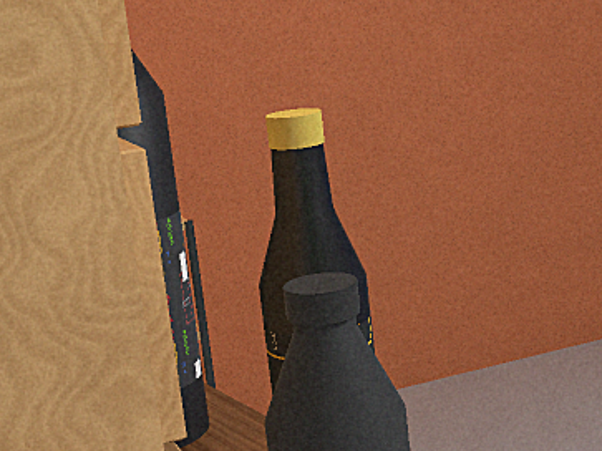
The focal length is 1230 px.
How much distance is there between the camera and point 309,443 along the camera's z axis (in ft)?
1.59

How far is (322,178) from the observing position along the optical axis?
2.169 feet

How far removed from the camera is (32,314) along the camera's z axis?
17.83 inches

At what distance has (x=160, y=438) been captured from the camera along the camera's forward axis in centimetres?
47.9
